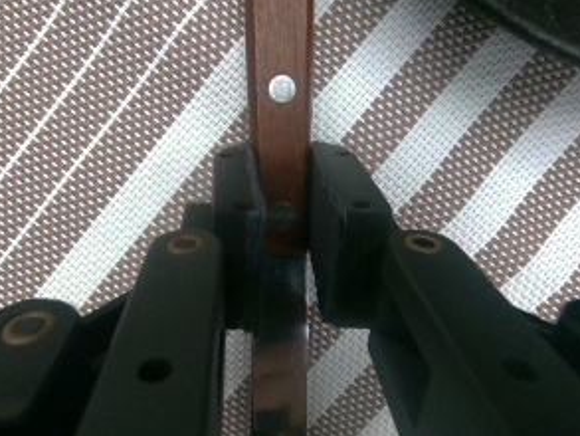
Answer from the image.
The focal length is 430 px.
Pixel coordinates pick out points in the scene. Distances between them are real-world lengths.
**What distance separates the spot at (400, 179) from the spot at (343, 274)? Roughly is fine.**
0.04 m

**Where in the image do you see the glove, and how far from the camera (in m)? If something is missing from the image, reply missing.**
missing

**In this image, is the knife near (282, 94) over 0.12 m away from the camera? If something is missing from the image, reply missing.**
nope

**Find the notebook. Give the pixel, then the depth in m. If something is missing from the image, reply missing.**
missing

